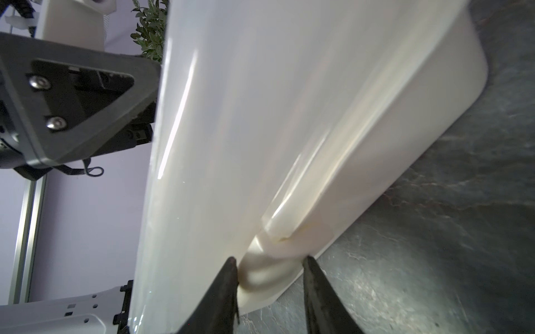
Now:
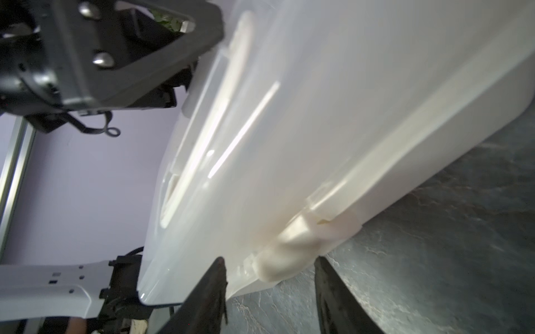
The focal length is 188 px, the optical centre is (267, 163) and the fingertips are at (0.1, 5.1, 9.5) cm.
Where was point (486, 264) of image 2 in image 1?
[457, 264]
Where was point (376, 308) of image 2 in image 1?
[362, 317]
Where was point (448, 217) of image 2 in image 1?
[418, 216]
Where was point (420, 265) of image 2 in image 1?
[397, 269]
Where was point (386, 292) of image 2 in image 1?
[369, 300]
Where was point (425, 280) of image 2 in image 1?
[403, 284]
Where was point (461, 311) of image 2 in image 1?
[439, 315]
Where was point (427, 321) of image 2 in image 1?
[409, 327]
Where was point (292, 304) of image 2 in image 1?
[289, 316]
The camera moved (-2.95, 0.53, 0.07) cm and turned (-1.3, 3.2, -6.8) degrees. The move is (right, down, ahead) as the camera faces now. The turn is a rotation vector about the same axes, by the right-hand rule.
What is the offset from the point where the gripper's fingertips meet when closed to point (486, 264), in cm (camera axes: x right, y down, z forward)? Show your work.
Same point in image 1: (457, 264)
Lens distortion: small
With the camera's turn undone = (457, 264) rotated by (1.3, -3.2, 6.8) degrees = (423, 273)
Shift in x = 423 − 486 = -63 px
Pixels from centre = 423 − 267 = 156 px
Depth = (focal length × move right − pixels from centre × move ahead) / shift = (188 × (-2.95) − 156 × 0.07) / (-63) = (-554.6 − 10.92) / (-63) = -565.52 / (-63) = 9.0 cm
Right of the camera ≈ 10.5 cm
Down from the camera ≈ 4.6 cm
From the fingertips = (right, down, depth) − fingertips = (10.5, 4.6, 9.0) − (0.1, 5.1, 9.5) = (10.4, -0.5, -0.5) cm
Would the fingertips close on that exact spot? no
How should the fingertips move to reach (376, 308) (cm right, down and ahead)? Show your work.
Same point in image 1: (362, 317)
Lens distortion: small
With the camera's turn undone = (362, 317) rotated by (1.3, -3.2, 6.8) degrees = (330, 316)
Shift in x = 330 − 376 = -46 px
Pixels from centre = 330 − 267 = 63 px
Depth = (focal length × move right − pixels from centre × move ahead) / shift = (188 × (-2.95) − 63 × 0.07) / (-46) = (-554.6 − 4.41) / (-46) = -559.01 / (-46) = 12.2 cm
Right of the camera ≈ 7.1 cm
Down from the camera ≈ 8.8 cm
From the fingertips = (right, down, depth) − fingertips = (7.1, 8.8, 12.2) − (0.1, 5.1, 9.5) = (7.0, 3.7, 2.7) cm
Would the fingertips close on that exact spot? no
